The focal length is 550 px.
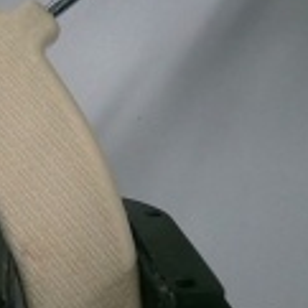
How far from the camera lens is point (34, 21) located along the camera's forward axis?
0.248 ft

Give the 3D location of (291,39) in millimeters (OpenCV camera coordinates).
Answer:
(36, -31, 171)

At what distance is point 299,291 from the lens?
0.135 m

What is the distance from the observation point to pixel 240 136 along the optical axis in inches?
5.93

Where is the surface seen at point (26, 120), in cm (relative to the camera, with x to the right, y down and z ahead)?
(-1.7, -0.5, 7.4)

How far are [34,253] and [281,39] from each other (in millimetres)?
117

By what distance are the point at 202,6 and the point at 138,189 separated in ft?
0.201

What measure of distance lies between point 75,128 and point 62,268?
1.9cm

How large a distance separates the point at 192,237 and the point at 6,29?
74 millimetres

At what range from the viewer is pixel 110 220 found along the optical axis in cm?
7.6

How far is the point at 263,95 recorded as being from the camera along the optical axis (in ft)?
0.521

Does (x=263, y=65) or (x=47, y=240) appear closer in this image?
(x=47, y=240)

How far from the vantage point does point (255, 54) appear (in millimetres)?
165

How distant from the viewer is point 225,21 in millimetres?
167

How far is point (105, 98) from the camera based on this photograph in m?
0.144

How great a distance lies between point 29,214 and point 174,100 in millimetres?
82

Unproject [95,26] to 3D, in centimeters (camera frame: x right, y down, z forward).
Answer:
(-1.6, -3.4, 15.4)

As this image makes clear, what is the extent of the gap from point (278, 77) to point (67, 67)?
0.186ft

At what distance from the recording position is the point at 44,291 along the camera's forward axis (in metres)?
0.073
